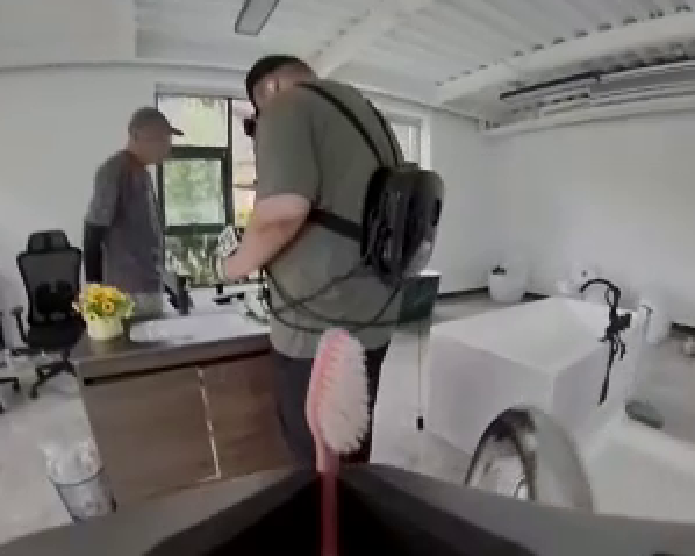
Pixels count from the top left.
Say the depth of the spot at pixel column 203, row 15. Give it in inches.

Approximately 84.3 in.

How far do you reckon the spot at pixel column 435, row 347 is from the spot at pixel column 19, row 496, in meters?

Approximately 2.012 m.

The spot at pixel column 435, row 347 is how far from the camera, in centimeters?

Approximately 164.4 cm.

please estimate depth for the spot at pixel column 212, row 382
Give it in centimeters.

Approximately 103.1 cm.

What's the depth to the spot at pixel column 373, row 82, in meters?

Approximately 3.467 m.

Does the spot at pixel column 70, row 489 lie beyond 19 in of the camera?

Yes.

